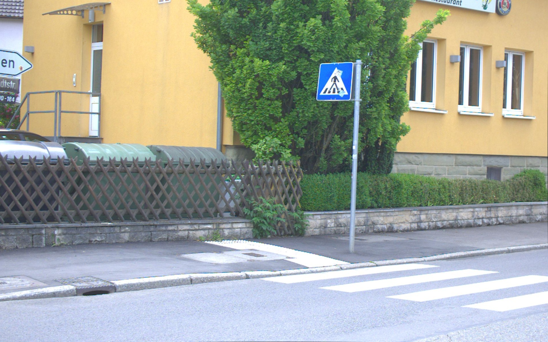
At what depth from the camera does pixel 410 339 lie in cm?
864

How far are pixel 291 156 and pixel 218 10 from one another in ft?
9.24

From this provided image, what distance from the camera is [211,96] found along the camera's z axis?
19.0 m

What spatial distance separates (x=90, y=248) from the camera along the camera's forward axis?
44.4 ft

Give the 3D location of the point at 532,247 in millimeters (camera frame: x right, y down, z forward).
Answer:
(4699, 1433, 17659)

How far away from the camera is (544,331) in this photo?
30.3 ft

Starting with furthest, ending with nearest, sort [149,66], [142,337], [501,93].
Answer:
[501,93]
[149,66]
[142,337]

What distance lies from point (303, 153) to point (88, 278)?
7.19 meters

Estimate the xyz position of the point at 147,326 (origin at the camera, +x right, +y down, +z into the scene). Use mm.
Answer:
(-1150, 1456, 9017)

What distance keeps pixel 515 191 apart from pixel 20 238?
12996 mm

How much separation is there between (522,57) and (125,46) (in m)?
9.49

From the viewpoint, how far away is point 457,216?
20047mm

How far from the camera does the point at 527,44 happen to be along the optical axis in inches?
915

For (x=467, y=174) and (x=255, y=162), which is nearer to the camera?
(x=255, y=162)

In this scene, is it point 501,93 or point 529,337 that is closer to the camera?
point 529,337

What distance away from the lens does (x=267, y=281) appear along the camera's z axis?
12601mm

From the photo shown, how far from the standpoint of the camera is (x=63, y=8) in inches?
947

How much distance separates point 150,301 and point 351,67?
596 cm

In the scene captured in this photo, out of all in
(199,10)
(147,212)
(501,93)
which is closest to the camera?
(147,212)

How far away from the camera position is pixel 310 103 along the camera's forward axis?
16.6 metres

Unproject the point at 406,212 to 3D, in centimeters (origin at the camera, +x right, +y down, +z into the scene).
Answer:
(257, 85, 1872)

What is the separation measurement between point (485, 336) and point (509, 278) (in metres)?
4.68

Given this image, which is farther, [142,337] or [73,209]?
[73,209]
